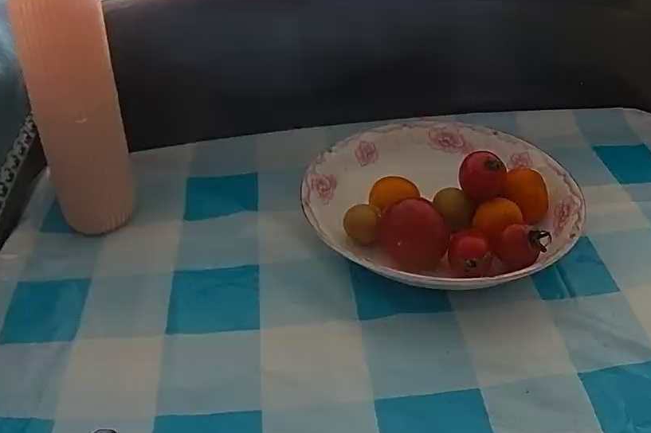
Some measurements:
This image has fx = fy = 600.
If you measured straight from the small brown-green round fruit at (361, 217) to the plate at (423, 149) with a ruler, what would you get (inches)? Roughly is fine.
5 in
would the red fruit at (413, 236) be more than 0.7 in across
Answer yes or no.
yes
Guess how far the plate at (423, 149) is from the lens. In inches, please. Roughly is fine.
17 in
